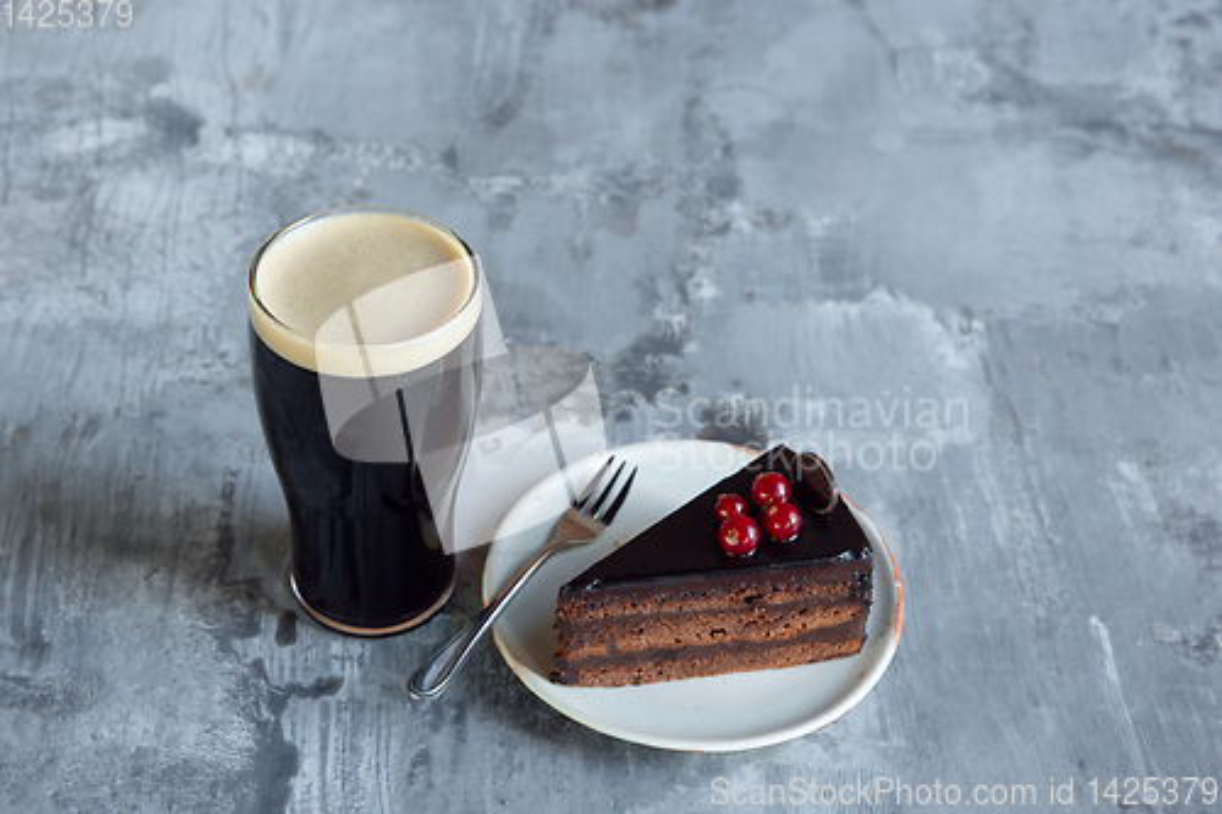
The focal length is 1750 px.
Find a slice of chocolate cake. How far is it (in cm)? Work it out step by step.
Position in the image: (722, 590)
Edges: (560, 644), (868, 541)
Size in the image = √((868 - 560)² + (644 - 541)²) = 325 px
Actual size ≈ 12.6 cm
Distance = focal length · actual size / size in the image = 1750 · 12.6 / 325 = 67.8 cm
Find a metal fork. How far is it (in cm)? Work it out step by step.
Position in the image: (563, 536)
Edges: (414, 695), (634, 468)
Size in the image = √((634 - 414)² + (695 - 468)²) = 316 px
Actual size ≈ 12.7 cm
Distance = focal length · actual size / size in the image = 1750 · 12.7 / 316 = 70.3 cm
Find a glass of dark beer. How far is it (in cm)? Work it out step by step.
Position in the image: (367, 404)
Edges: (362, 209), (372, 634)
Size in the image = √((372 - 362)² + (634 - 209)²) = 425 px
Actual size ≈ 15.4 cm
Distance = focal length · actual size / size in the image = 1750 · 15.4 / 425 = 63.4 cm
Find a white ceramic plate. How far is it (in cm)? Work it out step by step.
Position in the image: (675, 700)
Edges: (494, 543), (856, 700)
Size in the image = √((856 - 494)² + (700 - 543)²) = 395 px
Actual size ≈ 15.1 cm
Distance = focal length · actual size / size in the image = 1750 · 15.1 / 395 = 66.9 cm
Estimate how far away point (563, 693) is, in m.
0.658
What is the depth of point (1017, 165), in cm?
96.3
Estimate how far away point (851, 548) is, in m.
0.679
